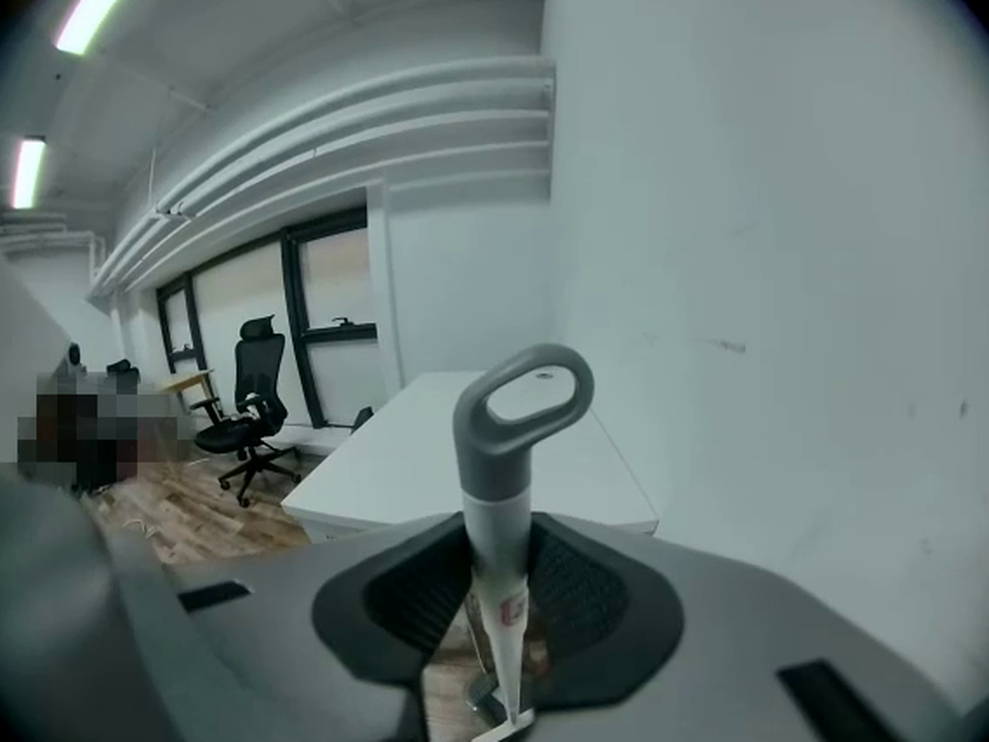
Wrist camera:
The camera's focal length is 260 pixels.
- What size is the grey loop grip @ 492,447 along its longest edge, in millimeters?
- 54 mm
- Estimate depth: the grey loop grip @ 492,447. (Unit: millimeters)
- 75 mm
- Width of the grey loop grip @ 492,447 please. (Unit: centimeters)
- 2.7 cm
